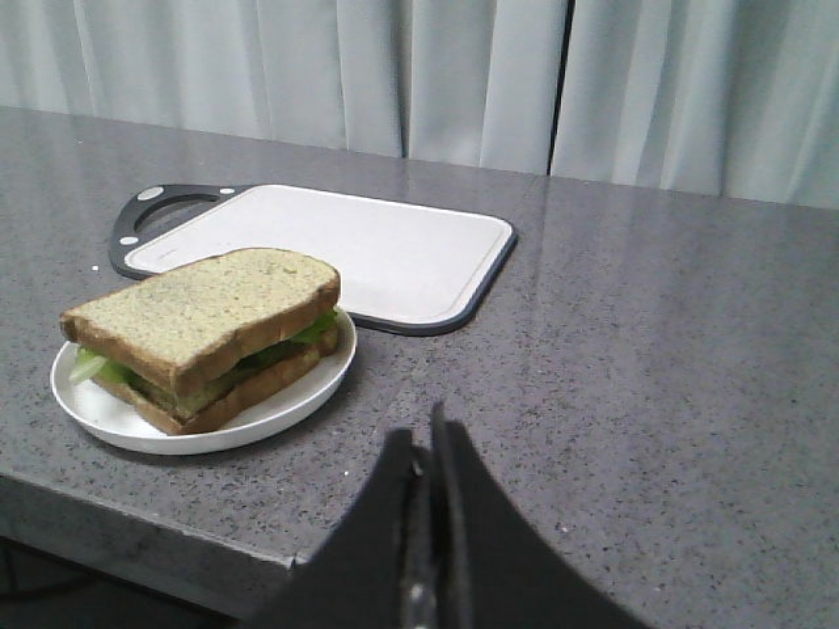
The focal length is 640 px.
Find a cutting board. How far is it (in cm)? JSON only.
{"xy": [417, 267], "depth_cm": 55.9}
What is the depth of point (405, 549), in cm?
7.8
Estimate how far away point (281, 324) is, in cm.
36.5
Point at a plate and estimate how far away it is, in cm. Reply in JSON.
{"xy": [112, 419], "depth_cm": 37.9}
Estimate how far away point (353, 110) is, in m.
0.867
